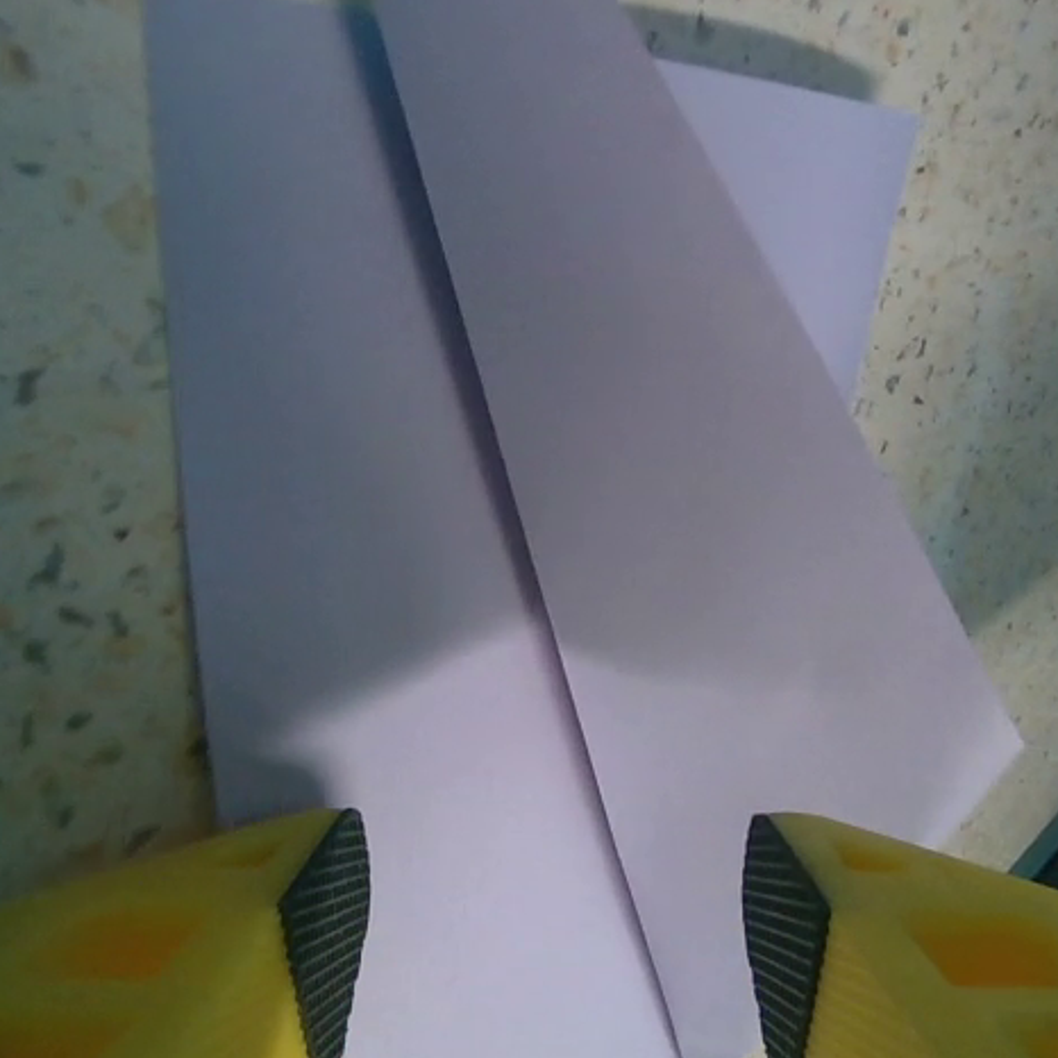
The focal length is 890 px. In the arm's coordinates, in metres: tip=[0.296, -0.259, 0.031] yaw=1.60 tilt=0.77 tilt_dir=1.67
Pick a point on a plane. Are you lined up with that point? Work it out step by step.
Plane: pixel (498, 555)
Spot straight below the gripper: (442, 767)
Error right in the image ≈ 0.010 m
Error up in the image ≈ 0.025 m
Image right, in the arm's axes = (cos(yaw), sin(yaw)) = (cos(1.60), sin(1.60)) = (-0.029, 1.000)
Image up, in the arm's axes = (-sin(yaw), cos(yaw)) = (-1.000, -0.029)
Move = error right * image right + error up * image up = 0.010 * (-0.029, 1.000) + 0.025 * (-1.000, -0.029) = (-0.025, 0.009) m
Goal = tip + move = (0.296, -0.259) + (-0.025, 0.009) = (0.271, -0.250) m
Length of the move = sqrt((-0.025)^2 + 0.009^2) = 0.027 m
Lined up (within 0.02 m)? 0.027 >= 0.02, so no
